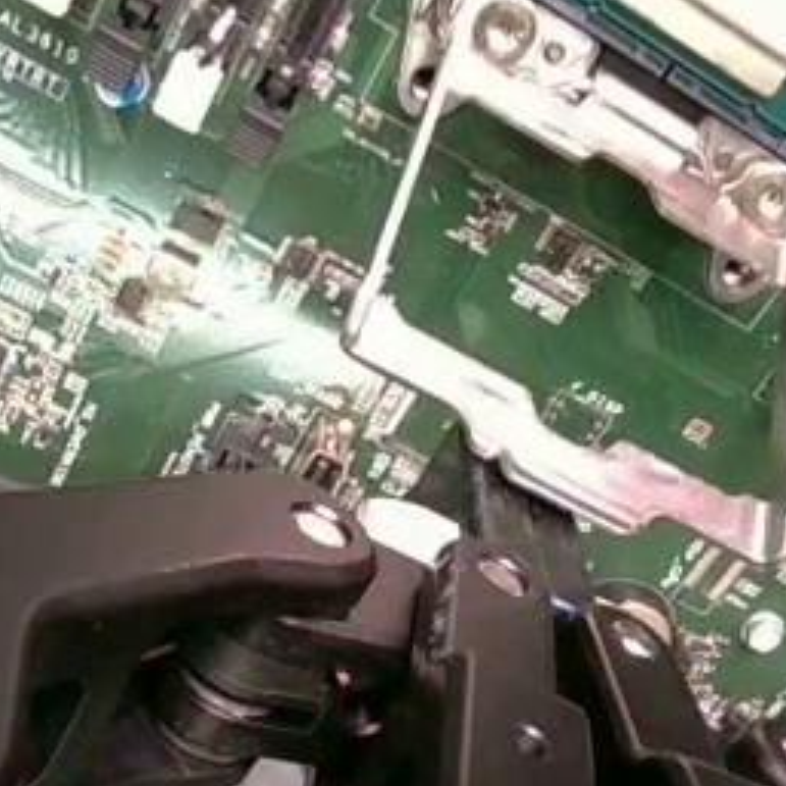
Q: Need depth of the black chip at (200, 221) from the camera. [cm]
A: 18.4
